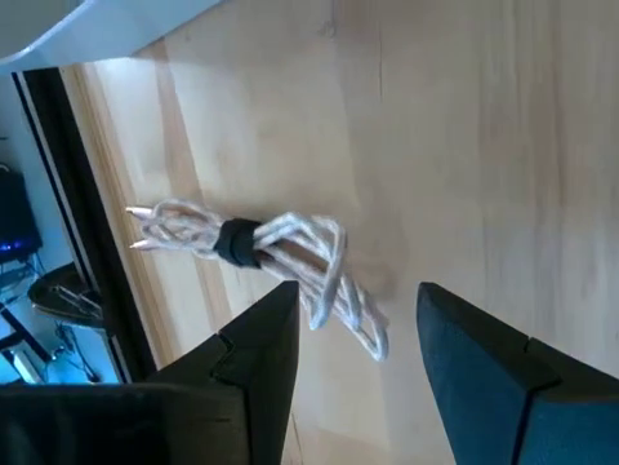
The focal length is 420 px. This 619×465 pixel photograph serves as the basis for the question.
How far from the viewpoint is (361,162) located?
163mm

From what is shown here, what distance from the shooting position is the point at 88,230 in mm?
266

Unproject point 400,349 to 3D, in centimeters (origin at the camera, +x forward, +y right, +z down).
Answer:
(18.3, 4.0, 5.2)

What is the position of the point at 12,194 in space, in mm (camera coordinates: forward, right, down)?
(2258, -1583, -203)

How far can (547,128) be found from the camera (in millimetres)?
124

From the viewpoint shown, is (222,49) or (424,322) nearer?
(424,322)

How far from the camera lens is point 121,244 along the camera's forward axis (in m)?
0.28

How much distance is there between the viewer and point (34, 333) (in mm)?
2750

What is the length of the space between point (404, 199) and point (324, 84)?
0.176 feet

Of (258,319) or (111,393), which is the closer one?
(111,393)

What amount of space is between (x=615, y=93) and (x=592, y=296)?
63mm

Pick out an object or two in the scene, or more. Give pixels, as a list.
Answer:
- black tie (246, 248)

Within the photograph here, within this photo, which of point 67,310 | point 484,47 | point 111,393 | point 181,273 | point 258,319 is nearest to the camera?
point 111,393

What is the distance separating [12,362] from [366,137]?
3401 mm

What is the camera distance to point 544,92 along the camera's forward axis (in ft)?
0.40

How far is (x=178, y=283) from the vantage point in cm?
26.2

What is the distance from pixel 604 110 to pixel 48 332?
3149 mm

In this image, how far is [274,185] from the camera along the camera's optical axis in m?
0.19
